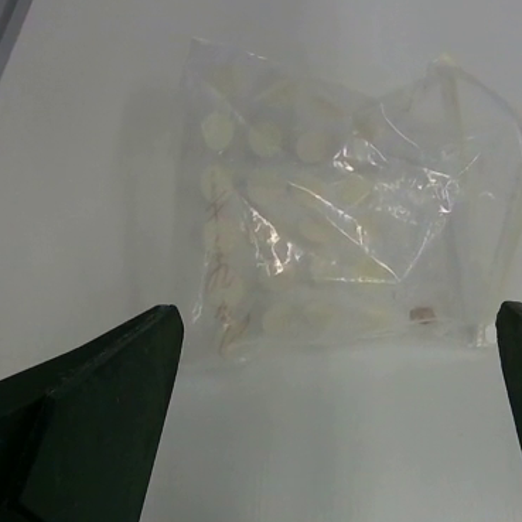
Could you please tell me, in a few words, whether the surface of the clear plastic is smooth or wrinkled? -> Wrinkled and creased.
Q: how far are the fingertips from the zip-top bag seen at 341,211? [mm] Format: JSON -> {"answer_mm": 332}
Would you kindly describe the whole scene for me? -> A clear, crinkled plastic bag lies on a plain pale surface, with shiny highlights on its creases. It has rows of pale round spots, some faint reddish-brown handwriting-like marks down its left side and a small brownish patch near its lower right. Two dark gripper fingers reach in from the left and right edges of the view.
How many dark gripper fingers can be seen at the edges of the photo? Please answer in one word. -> Two
